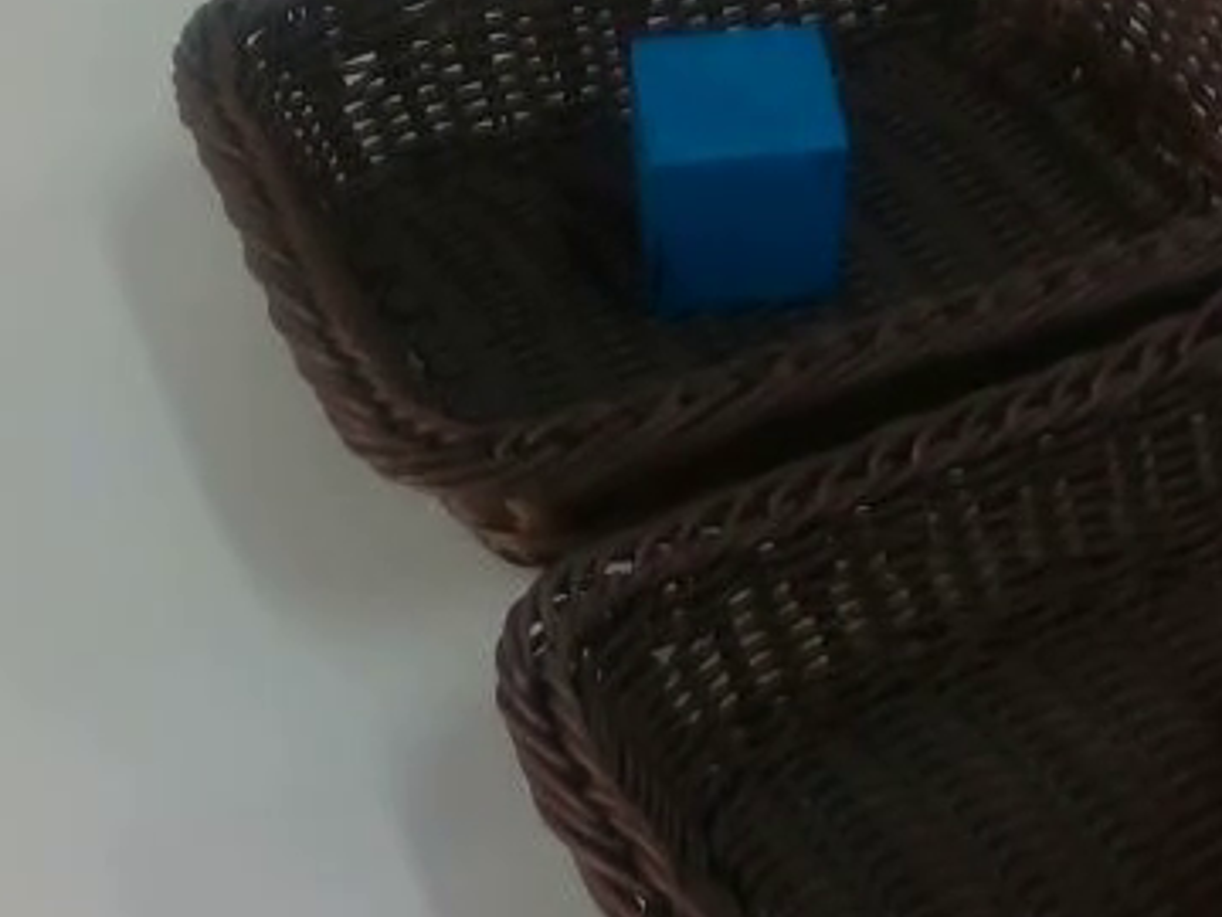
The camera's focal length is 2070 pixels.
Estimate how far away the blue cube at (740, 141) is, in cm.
52.1
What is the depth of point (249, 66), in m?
0.536
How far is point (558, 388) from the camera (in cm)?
52.7
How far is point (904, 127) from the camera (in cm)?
59.3
